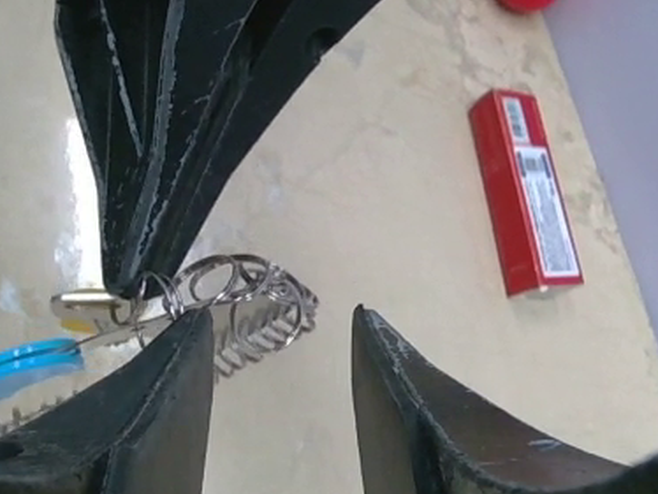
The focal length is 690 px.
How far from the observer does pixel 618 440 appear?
24.22 inches

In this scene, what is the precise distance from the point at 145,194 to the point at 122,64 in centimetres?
3.3

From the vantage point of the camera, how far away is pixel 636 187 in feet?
2.232

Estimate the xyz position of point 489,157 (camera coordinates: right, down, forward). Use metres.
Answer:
(0.145, -0.082, 0.638)

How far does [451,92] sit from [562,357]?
264 millimetres

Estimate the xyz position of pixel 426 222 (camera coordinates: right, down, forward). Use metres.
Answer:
(0.084, -0.021, 0.607)

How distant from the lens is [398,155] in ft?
2.028

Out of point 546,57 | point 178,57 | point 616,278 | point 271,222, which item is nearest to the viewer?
point 178,57

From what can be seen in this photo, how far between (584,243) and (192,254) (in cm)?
38.1

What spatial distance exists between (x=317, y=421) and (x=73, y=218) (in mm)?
230

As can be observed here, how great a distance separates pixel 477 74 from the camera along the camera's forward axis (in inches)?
27.13

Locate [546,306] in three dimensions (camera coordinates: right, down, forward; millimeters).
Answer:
(193, 53, 630)

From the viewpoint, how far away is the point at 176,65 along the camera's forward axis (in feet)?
0.477

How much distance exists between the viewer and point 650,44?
0.654 metres

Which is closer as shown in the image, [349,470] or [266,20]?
[266,20]

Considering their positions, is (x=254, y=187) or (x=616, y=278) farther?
(x=616, y=278)

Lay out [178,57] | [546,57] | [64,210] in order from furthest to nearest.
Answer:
[546,57] → [64,210] → [178,57]

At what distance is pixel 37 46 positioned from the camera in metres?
0.513

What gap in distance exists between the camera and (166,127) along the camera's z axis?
0.153m

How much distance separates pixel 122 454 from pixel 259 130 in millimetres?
105

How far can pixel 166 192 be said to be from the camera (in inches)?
6.41

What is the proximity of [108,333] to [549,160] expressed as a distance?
0.531 m

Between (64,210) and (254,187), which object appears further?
(254,187)
